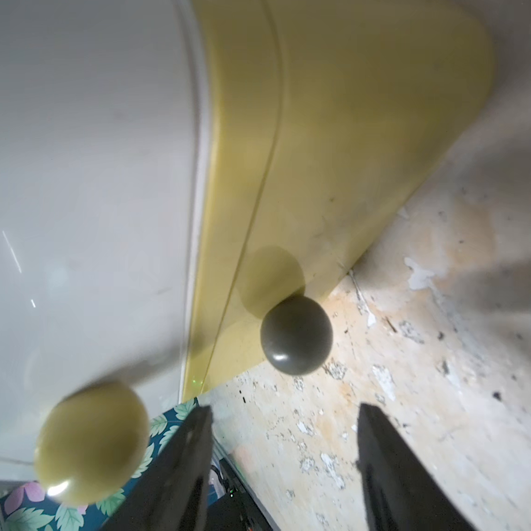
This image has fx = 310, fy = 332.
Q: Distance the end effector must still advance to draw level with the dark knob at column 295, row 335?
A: 0.025 m
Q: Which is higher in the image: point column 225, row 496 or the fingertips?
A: the fingertips
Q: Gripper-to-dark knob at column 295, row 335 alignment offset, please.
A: right: 0.007 m and up: 0.010 m
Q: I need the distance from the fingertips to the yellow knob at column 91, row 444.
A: 0.051 m
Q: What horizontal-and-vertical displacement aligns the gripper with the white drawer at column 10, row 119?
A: left: 0.029 m and up: 0.084 m
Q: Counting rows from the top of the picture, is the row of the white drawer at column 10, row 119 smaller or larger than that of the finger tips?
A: smaller
